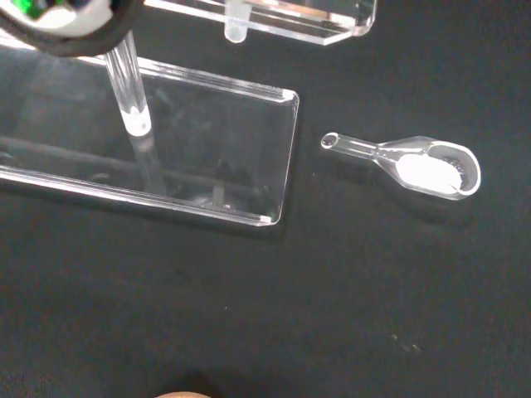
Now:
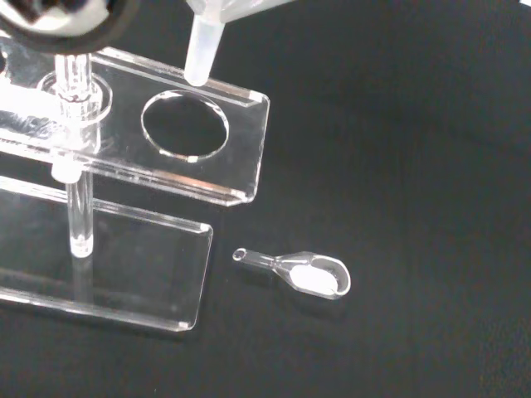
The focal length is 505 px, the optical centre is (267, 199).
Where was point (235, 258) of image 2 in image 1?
[324, 145]
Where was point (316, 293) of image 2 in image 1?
[431, 192]
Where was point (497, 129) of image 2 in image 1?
out of view
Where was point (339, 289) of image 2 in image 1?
[464, 187]
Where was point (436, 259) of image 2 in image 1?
out of view
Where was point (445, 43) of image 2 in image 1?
out of view
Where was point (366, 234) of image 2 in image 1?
[504, 110]
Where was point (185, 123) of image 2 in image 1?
out of view
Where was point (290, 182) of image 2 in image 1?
[400, 39]
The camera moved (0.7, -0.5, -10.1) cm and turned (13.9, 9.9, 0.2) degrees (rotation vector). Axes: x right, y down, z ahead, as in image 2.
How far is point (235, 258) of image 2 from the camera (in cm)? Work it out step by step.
Same point in image 1: (324, 145)
Lens distortion: small
Without the rotation = (324, 145) rotated by (-13.9, -9.9, -0.2) degrees = (236, 268)
Shift in y = 268 - 258 = 10 px
Pixels from centre = 268 - 199 = 69 px
Depth = (focal length × move down - pixels from centre × move ahead) / shift = (505 × (-0.5) - 69 × (-10.1)) / 10 = (-252.5 - (-696.9)) / 10 = 444.4 / 10 = 44.4 cm
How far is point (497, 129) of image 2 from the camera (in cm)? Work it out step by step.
Same point in image 1: out of view, so can't triangulate
Estimated depth ≈ 64.3 cm
